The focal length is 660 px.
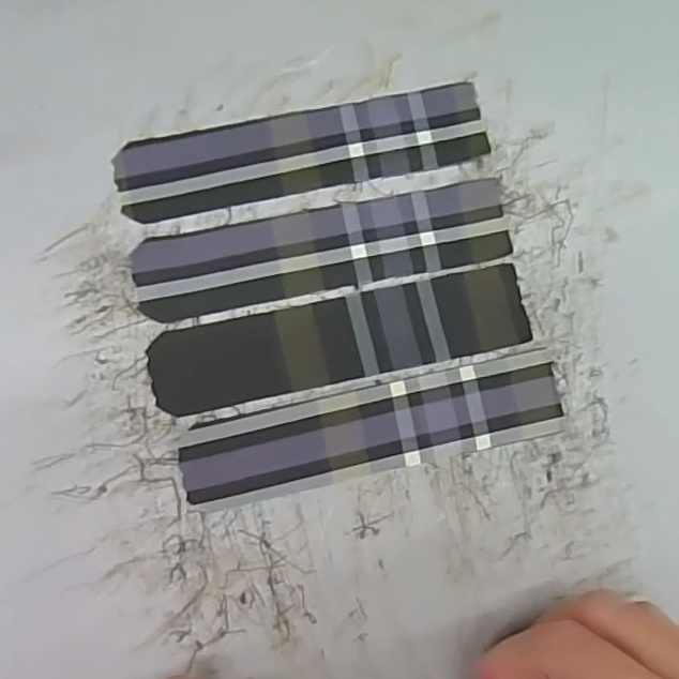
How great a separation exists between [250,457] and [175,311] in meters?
0.061

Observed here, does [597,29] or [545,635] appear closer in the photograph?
[545,635]

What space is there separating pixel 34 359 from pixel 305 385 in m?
0.099

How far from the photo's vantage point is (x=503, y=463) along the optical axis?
24.9cm

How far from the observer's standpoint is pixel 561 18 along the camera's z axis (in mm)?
268

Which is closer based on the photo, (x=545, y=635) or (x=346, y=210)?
(x=545, y=635)

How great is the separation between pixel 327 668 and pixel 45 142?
0.720 feet

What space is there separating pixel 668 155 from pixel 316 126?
5.55 inches

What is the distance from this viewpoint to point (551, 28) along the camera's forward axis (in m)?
0.268

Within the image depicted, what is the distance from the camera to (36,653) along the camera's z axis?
0.757 feet

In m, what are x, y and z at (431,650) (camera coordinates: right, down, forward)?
(0.033, 0.112, 0.238)

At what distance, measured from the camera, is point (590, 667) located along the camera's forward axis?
198mm

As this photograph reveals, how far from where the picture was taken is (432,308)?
0.832ft

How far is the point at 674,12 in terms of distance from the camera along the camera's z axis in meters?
0.275

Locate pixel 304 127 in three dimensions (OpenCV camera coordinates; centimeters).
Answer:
(-1.4, -8.2, 25.7)

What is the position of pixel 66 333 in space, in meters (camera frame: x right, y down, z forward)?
(-0.100, -0.002, 0.243)

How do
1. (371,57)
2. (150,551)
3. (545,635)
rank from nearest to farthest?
(545,635), (150,551), (371,57)

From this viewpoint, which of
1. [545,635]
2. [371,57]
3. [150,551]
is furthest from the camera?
[371,57]

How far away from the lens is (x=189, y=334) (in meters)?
0.247

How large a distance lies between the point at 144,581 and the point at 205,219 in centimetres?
13.4

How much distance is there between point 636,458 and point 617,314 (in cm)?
5.5

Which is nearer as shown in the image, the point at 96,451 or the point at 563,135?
the point at 96,451

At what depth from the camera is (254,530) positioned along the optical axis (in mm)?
240
